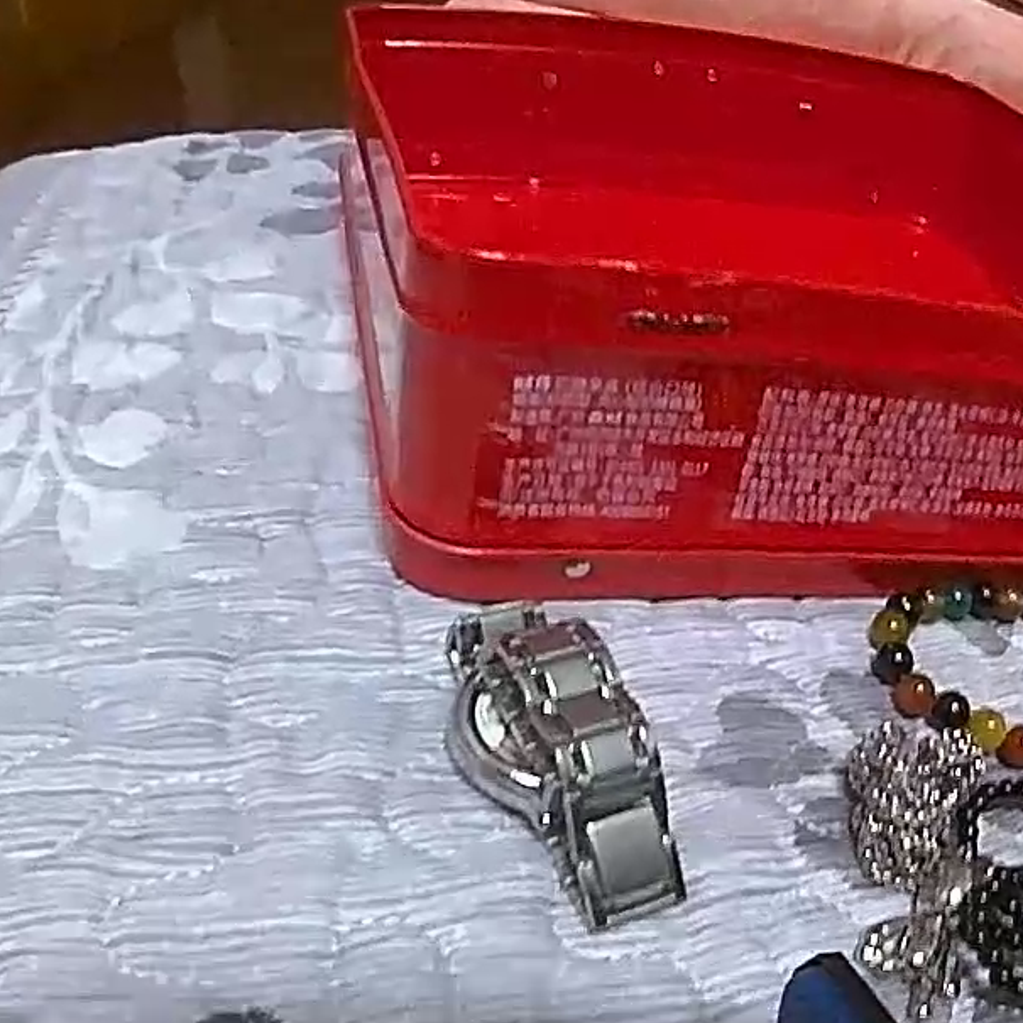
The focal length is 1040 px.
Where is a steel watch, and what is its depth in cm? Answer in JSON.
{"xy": [567, 753], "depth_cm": 14.7}
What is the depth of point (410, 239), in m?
0.15
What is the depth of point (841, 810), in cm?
15.9
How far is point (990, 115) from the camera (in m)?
0.30
